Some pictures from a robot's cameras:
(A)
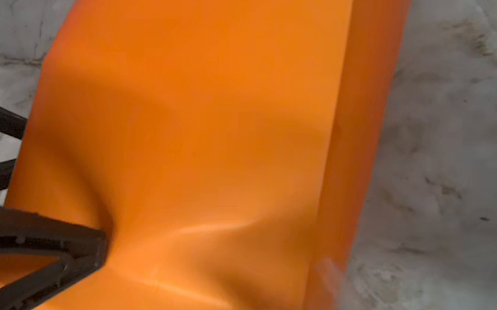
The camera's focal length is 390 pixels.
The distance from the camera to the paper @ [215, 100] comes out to 13.5 centimetres.
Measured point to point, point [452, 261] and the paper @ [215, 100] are 12.9 centimetres apart.
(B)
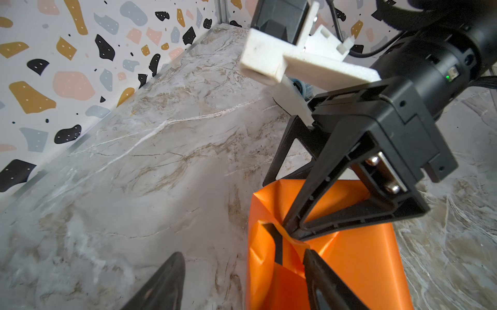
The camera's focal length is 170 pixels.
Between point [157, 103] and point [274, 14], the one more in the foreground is point [274, 14].
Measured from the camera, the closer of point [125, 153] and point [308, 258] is point [308, 258].
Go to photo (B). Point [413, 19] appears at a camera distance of 12.0 centimetres.
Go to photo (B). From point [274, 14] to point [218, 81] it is 34.1 centimetres.
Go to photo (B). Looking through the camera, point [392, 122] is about 8.6 centimetres away.
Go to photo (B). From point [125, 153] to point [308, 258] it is 34.7 centimetres.
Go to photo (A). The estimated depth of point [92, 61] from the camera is 15.4 centimetres.
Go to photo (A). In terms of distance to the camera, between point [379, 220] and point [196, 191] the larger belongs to point [379, 220].
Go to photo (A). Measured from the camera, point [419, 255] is 19.2 centimetres away.
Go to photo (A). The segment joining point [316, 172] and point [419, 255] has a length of 9.6 centimetres.
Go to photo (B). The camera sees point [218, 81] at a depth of 42.1 centimetres.
